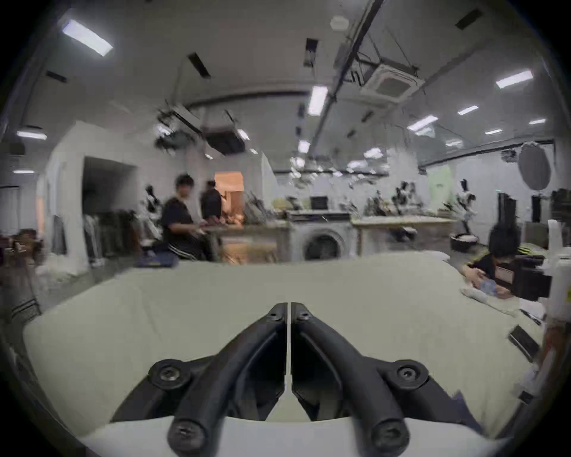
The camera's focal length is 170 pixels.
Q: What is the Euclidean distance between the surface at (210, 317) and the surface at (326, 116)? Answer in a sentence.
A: The distance is about 5.59 m.
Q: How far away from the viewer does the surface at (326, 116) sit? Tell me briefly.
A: Estimated at 4.35 m.
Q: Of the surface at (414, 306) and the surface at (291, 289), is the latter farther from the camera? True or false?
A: True
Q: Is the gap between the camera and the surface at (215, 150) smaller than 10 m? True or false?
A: True
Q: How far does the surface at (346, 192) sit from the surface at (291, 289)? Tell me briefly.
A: ~8.31 m
